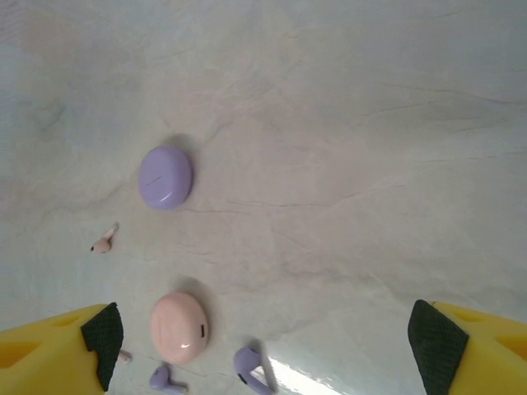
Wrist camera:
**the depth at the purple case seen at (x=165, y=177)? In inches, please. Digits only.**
9.2

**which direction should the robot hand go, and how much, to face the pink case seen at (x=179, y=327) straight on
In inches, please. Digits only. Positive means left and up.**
(+2.2, -4.1)

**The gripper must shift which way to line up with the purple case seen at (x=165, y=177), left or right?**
left

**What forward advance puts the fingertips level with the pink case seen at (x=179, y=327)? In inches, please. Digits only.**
3.6

